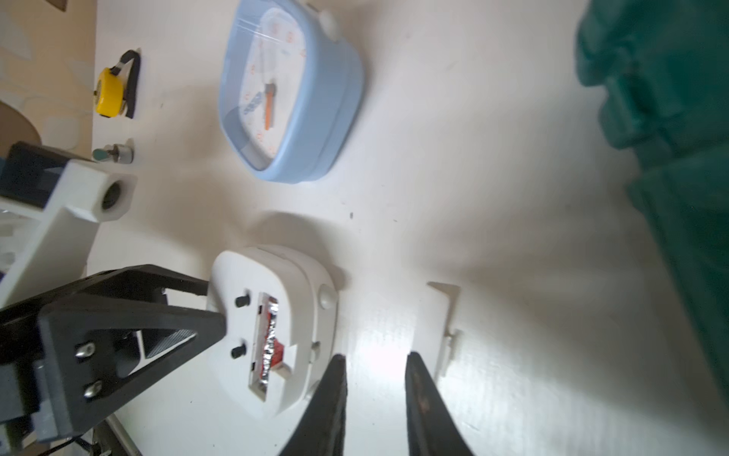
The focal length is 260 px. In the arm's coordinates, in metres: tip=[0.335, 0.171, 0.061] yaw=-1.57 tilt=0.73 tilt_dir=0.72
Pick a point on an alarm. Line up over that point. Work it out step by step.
Alarm: at (300, 284)
Going straight down, the gripper lands at: (418, 330)
Error right in the picture ≈ -0.063 m
Error up in the picture ≈ 0.020 m
Picture right, in the arm's axes = (cos(yaw), sin(yaw)) = (cos(-1.57), sin(-1.57)) = (0.001, -1.000)
Picture up, in the arm's axes = (-sin(yaw), cos(yaw)) = (1.000, 0.001)
Move = error right × picture right + error up × picture up = -0.063 × (0.001, -1.000) + 0.020 × (1.000, 0.001) = (0.020, 0.063) m
Goal = tip + move = (0.335, 0.171) + (0.020, 0.063) = (0.355, 0.234) m
Distance to move = √(0.020² + 0.063²) = 0.066 m
Lined up to begin with (within 0.02 m)? 0.066 ≥ 0.02, so no
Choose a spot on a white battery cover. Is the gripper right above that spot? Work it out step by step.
White battery cover: at (431, 327)
Going straight down, the gripper lands at: (418, 330)
Error right in the picture ≈ 0.007 m
Error up in the picture ≈ 0.002 m
Picture right, in the arm's axes = (cos(yaw), sin(yaw)) = (cos(-1.57), sin(-1.57)) = (0.001, -1.000)
Picture up, in the arm's axes = (-sin(yaw), cos(yaw)) = (1.000, 0.001)
Move = error right × picture right + error up × picture up = 0.007 × (0.001, -1.000) + 0.002 × (1.000, 0.001) = (0.002, -0.007) m
Goal = tip + move = (0.335, 0.171) + (0.002, -0.007) = (0.337, 0.164) m
Distance to move = √(0.002² + (-0.007)²) = 0.007 m
Lined up (within 0.02 m)? 0.007 < 0.02, so yes
